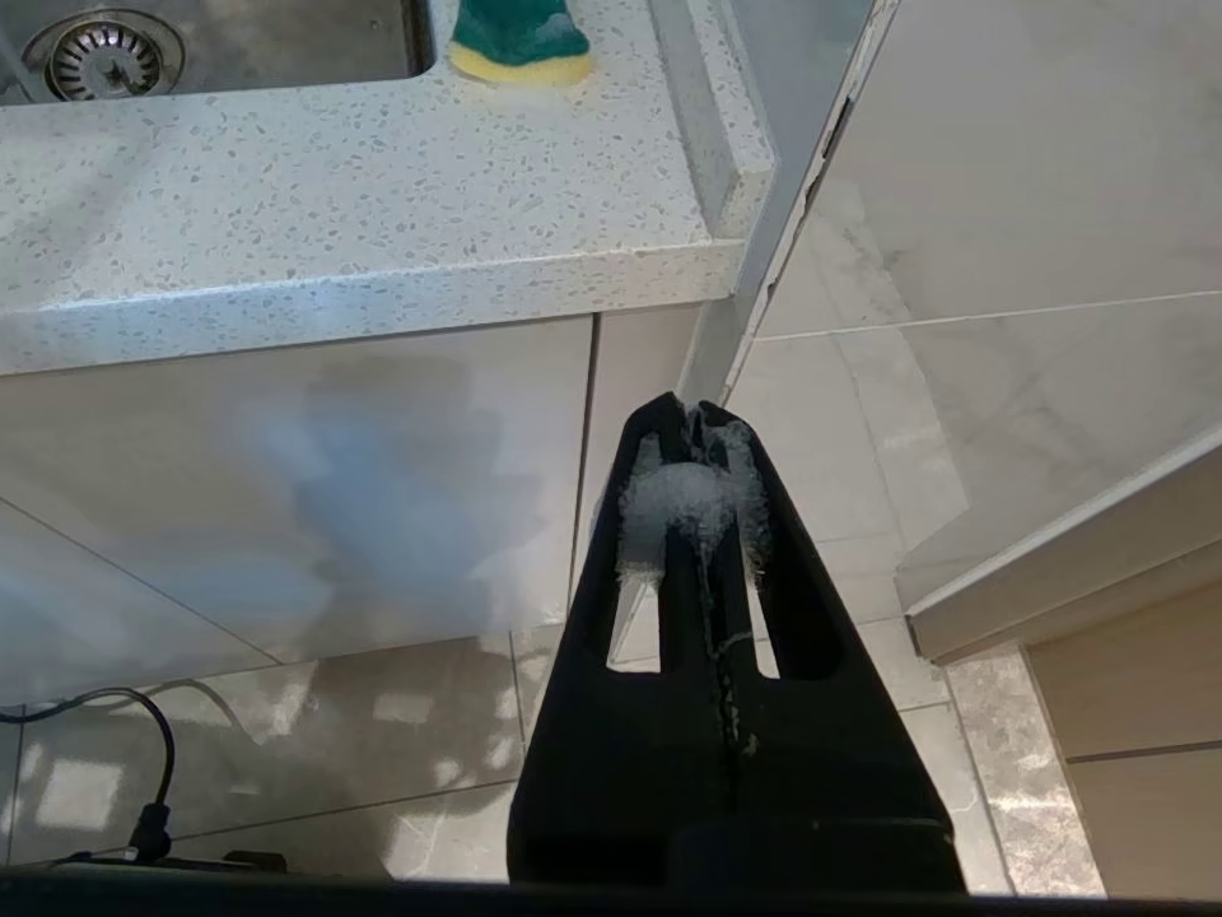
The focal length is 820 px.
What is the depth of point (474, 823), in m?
0.932
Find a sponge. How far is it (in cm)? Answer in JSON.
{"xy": [519, 42], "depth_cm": 31.6}
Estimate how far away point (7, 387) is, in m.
0.330
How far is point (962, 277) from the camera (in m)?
0.321
